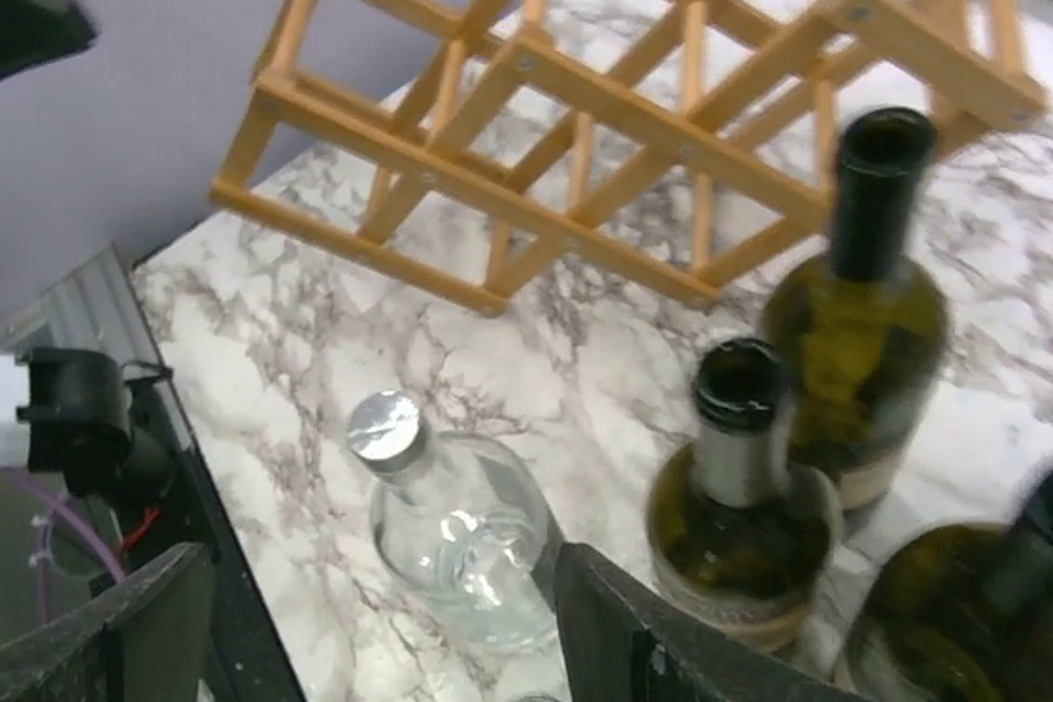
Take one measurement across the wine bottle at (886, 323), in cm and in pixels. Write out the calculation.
Physical span ≈ 6.6 cm
Endpoints: (785, 279), (946, 349)
Span in pixels = sqrt((946 - 785)^2 + (349 - 279)^2) = 176 px
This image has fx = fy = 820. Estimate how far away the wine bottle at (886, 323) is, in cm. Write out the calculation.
Depth = focal length * physical span / span in pixels = 820 * 6.6 / 176 = 30.8 cm
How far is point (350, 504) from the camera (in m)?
0.61
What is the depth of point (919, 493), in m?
0.48
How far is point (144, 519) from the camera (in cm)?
65.8
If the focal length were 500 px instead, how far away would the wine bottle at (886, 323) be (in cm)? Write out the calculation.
Depth = focal length * physical span / span in pixels = 500 * 6.6 / 176 = 18.8 cm
